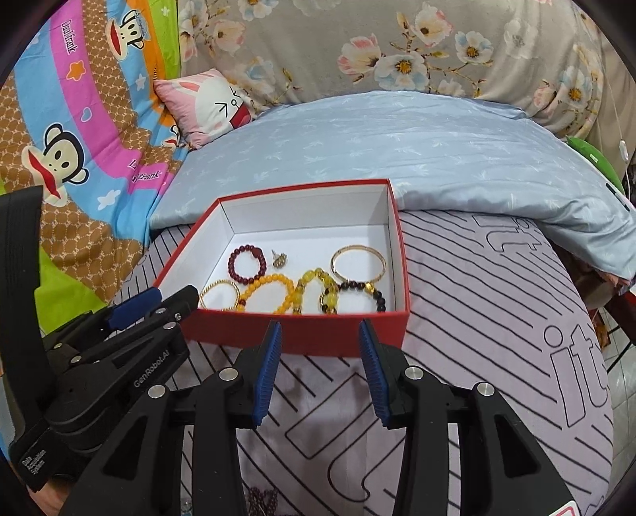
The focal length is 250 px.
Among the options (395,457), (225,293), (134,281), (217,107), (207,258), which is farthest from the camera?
(217,107)

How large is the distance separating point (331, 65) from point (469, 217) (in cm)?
88.1

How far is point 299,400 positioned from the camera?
0.171 m

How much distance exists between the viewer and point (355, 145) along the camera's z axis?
0.446m

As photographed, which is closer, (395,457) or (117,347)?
(117,347)

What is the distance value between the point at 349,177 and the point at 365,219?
0.265 feet

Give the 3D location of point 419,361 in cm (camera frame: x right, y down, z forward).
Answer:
(8.0, 7.5, 17.5)

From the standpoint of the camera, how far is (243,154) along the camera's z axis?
528 millimetres

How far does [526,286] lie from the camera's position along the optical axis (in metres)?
0.193

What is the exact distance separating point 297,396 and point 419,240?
21.1 centimetres

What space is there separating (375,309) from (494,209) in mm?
233

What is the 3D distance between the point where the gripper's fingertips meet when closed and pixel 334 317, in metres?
0.020

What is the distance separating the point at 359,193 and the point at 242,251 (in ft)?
0.544

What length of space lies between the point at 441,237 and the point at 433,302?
0.315 feet

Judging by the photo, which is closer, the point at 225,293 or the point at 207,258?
the point at 225,293

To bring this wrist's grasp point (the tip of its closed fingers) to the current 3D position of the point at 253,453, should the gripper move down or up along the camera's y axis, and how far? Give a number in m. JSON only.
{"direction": "down", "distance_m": 0.106}

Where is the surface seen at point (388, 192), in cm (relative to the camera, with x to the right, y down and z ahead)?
(7.8, -8.4, 26.0)

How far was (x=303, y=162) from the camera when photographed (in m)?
0.415

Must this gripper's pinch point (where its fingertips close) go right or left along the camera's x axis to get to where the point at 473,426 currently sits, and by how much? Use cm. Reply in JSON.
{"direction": "right", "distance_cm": 4.7}

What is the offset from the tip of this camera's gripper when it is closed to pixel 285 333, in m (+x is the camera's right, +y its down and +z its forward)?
(-0.025, 0.011, 0.042)

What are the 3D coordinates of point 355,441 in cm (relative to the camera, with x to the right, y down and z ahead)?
(2.6, 12.4, 14.2)

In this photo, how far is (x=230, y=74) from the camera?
787mm

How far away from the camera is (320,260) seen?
10.98 inches

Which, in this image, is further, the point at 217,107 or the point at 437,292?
the point at 217,107

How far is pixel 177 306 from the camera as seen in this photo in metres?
0.139

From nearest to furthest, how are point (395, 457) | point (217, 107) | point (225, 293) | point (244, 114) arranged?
point (395, 457) < point (225, 293) < point (217, 107) < point (244, 114)

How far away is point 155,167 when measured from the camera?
0.500m
